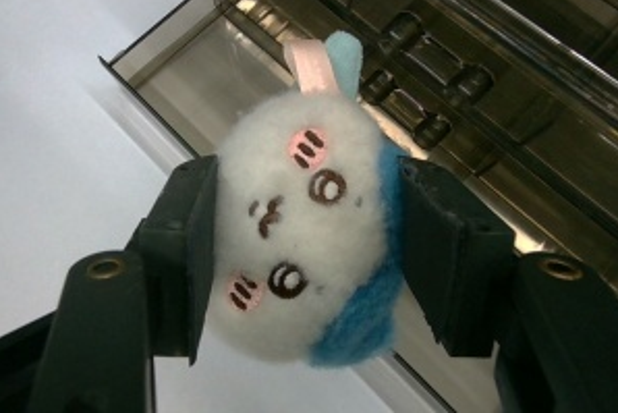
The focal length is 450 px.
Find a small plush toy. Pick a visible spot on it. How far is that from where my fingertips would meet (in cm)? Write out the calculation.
Where the fingertips would meet: at (304, 189), depth ≈ 11.2 cm
Small plush toy: at (314, 308), depth ≈ 8.6 cm
Forward = object depth - fingertip depth = 8.6 - 11.2 = -2.6 cm
Right of the fingertips ≈ 0.0 cm
Down from the fingertips ≈ 2.1 cm
Distance = sqrt(forward^2 + right^2 + down^2) = sqrt((-2.6)^2 + 0.0^2 + 2.1^2) = 3.3 cm
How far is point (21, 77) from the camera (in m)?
0.23
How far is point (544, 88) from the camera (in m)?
0.12
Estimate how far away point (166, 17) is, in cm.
20.5
